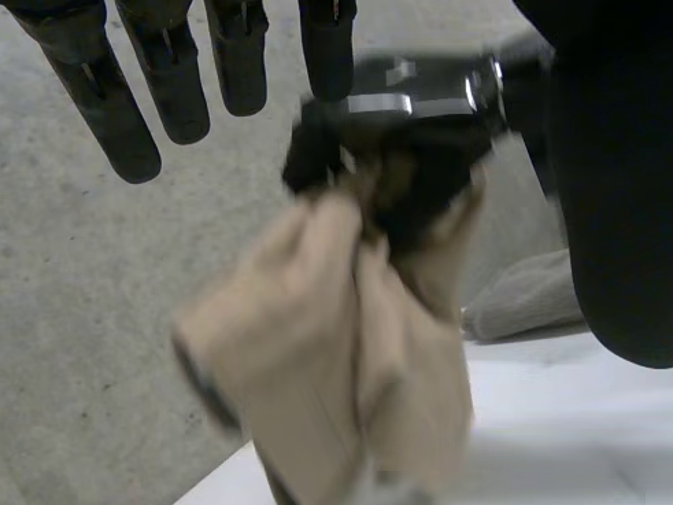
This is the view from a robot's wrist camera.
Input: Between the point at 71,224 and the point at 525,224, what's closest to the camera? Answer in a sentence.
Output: Out of the point at 71,224 and the point at 525,224, closest to the camera is the point at 71,224.
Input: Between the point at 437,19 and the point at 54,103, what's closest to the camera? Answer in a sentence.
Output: Out of the point at 437,19 and the point at 54,103, closest to the camera is the point at 54,103.
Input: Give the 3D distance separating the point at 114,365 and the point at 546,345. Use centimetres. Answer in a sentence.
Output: Measured point to point, the point at 114,365 and the point at 546,345 are 51.4 cm apart.
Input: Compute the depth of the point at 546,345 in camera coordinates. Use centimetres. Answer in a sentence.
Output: The point at 546,345 lies at roughly 62.2 cm from the camera.
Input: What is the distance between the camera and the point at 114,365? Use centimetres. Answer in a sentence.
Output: From where the picture was taken, the point at 114,365 is about 64.2 cm away.
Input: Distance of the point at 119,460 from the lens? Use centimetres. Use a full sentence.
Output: The distance between the camera and the point at 119,460 comes out to 62.1 cm.
